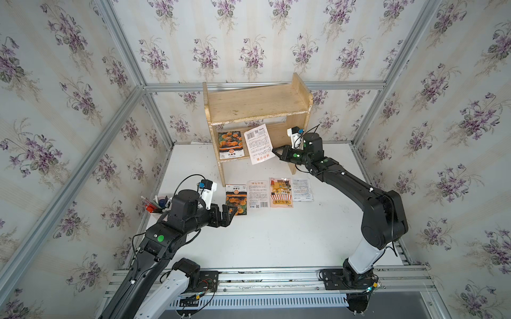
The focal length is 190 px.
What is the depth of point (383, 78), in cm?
96.1
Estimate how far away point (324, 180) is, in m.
0.645
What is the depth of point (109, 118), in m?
0.764
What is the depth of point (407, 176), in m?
0.893
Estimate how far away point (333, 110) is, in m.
1.114
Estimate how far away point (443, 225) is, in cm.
72.7
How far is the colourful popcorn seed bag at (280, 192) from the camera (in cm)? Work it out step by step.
Actual size ≈ 12.0 cm
Edges: (269, 192), (292, 192)
Size in pixels = 292 − 269 = 23 px
Distance = focal length × actual size / size in pixels = 190 × 12.0 / 23 = 99.1 cm
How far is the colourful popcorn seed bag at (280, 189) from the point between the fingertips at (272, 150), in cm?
25.8
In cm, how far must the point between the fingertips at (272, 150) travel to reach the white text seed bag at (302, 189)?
30.3
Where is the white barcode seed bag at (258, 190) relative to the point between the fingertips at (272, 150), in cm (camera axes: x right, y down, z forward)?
-6.2, 20.1, 15.7
